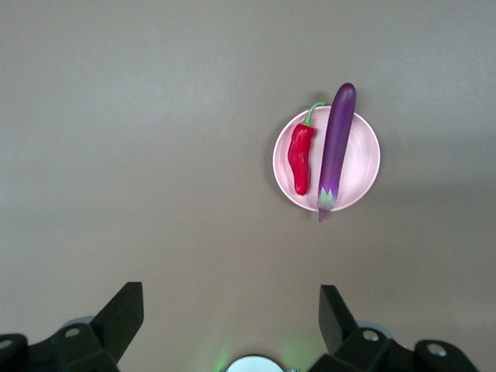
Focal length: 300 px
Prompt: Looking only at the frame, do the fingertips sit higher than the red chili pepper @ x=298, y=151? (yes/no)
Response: No

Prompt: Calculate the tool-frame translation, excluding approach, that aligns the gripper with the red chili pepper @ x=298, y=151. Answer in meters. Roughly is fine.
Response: 0.10 meters to the right, then 0.10 meters up

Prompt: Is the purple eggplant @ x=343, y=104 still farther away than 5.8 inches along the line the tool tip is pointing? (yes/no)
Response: Yes

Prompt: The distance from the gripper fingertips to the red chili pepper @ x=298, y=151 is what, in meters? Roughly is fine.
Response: 0.41 meters

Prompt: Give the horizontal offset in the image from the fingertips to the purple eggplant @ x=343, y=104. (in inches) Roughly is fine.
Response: 6 inches to the right

